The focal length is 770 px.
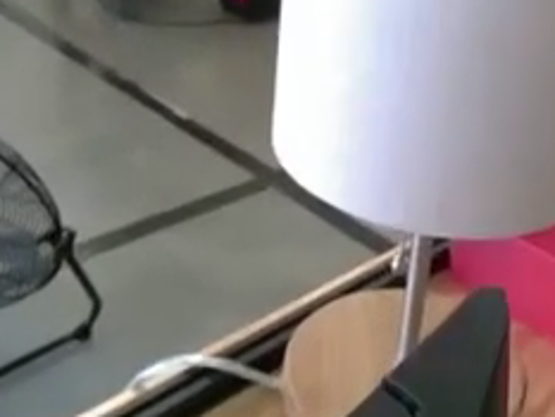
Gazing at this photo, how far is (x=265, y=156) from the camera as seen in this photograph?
272.5 centimetres

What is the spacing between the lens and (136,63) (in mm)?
3398

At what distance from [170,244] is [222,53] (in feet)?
4.906

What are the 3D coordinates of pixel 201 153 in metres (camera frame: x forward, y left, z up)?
(2.729, 0.238, 0.184)

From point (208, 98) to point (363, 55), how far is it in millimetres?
2867

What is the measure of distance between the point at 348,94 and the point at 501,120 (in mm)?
60

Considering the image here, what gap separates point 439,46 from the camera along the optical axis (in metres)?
0.275

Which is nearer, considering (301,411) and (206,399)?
(301,411)

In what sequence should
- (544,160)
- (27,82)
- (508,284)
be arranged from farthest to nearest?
(27,82) → (508,284) → (544,160)

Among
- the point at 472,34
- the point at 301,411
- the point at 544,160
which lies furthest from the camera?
the point at 301,411

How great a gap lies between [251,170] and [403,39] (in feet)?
7.743

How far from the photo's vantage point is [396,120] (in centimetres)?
29.3

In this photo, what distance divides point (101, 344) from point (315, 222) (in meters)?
0.732

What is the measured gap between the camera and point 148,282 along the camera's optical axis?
210.0 cm

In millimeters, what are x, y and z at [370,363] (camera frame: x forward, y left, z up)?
(447, -54, -89)

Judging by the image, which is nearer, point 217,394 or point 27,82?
point 217,394

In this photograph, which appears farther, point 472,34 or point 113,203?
point 113,203

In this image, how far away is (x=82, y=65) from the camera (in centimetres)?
334.6

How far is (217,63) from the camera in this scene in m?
3.446

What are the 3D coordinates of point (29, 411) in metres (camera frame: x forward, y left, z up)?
(1.726, 0.481, -0.409)

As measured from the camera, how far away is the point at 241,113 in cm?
300.7

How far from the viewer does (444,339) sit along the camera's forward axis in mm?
86

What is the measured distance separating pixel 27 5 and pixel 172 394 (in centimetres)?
377.5
